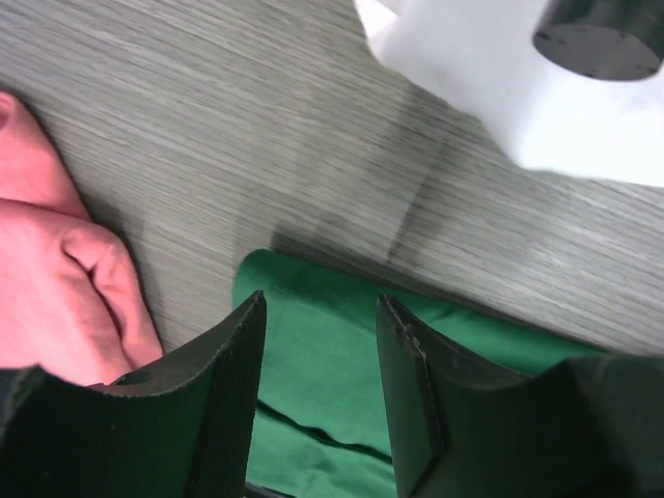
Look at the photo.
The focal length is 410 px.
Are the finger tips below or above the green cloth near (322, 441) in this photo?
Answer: above
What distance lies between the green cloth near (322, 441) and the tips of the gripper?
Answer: 142 mm
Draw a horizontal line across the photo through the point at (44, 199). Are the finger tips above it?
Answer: no
